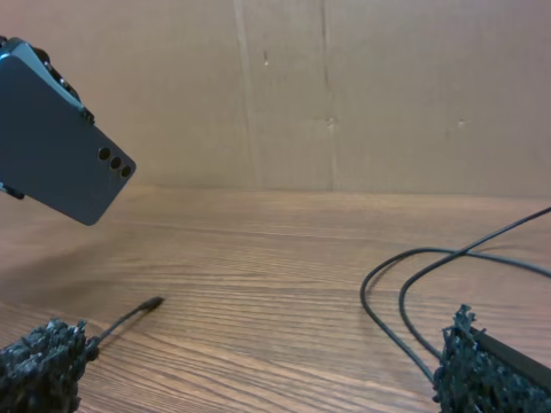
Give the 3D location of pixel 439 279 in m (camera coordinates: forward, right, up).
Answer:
(0.407, 0.177, -0.079)

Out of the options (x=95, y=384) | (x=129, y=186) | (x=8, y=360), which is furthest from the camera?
(x=129, y=186)

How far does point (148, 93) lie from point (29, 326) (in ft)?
1.528

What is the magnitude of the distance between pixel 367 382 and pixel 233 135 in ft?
1.621

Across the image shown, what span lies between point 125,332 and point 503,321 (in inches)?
14.56

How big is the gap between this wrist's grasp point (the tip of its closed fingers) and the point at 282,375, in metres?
0.248

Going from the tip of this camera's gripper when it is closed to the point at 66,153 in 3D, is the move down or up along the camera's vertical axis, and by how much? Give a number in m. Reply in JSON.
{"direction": "up", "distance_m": 0.077}

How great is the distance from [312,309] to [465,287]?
0.161 metres

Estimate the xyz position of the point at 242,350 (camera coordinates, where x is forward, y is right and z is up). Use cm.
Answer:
(34.7, -3.1, -13.4)

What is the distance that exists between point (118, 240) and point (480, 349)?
580 mm

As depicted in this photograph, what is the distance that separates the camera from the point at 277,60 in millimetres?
602

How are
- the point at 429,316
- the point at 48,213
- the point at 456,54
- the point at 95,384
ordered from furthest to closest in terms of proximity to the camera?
the point at 48,213, the point at 456,54, the point at 429,316, the point at 95,384

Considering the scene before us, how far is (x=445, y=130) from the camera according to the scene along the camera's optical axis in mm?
556

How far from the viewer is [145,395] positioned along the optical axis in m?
0.313

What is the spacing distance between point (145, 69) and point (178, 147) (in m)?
0.157

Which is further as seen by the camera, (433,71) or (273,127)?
(273,127)

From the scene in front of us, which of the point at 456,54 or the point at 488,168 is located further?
the point at 488,168

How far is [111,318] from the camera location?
41.0cm

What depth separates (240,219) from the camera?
596 mm

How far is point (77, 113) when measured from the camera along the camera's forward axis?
284 millimetres

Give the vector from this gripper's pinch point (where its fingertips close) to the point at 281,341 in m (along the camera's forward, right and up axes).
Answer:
(0.257, 0.008, -0.093)

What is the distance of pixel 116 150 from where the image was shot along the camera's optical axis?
332 mm

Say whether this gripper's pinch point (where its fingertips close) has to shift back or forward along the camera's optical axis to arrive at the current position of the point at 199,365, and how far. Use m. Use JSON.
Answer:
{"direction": "forward", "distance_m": 0.242}

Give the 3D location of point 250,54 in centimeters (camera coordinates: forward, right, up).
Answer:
(61.2, -4.1, 25.1)

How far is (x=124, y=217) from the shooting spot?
2.165 ft

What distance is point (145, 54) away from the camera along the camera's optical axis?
0.680m

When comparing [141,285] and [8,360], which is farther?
[141,285]
